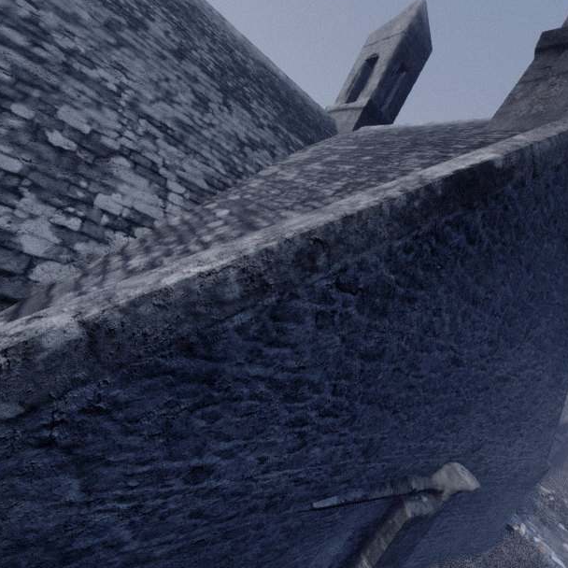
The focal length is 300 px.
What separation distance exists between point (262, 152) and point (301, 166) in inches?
42.7

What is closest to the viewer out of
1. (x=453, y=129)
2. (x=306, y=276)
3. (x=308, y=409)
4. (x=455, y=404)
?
(x=306, y=276)

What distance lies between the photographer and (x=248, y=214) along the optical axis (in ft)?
10.7

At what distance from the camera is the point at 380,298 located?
2.56m

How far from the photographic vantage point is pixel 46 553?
1.85 m

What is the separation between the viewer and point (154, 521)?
7.35 ft

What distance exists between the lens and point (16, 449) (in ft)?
4.88

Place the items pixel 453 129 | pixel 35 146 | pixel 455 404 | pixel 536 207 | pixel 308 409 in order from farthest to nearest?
1. pixel 453 129
2. pixel 455 404
3. pixel 536 207
4. pixel 35 146
5. pixel 308 409

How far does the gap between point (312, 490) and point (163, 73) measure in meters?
6.18

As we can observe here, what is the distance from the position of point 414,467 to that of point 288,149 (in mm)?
6358

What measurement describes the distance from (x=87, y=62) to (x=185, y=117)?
131 cm

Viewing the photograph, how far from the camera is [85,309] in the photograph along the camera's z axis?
5.10 feet

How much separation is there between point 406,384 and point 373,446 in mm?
921

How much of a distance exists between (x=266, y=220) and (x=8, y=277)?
7.39 feet

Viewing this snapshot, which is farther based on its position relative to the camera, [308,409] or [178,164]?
[178,164]

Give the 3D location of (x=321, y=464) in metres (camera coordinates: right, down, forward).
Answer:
(0.40, 1.94, 3.22)

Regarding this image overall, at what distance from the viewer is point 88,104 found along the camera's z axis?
11.6 ft

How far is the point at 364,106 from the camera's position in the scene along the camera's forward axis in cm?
820

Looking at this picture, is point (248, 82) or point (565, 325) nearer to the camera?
point (565, 325)

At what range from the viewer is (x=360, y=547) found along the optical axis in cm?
519

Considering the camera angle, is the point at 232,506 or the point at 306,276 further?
the point at 232,506

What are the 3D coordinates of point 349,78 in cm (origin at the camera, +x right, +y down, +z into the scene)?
(204, -638, 933)

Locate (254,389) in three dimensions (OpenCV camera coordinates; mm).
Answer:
(-220, 777, 2206)
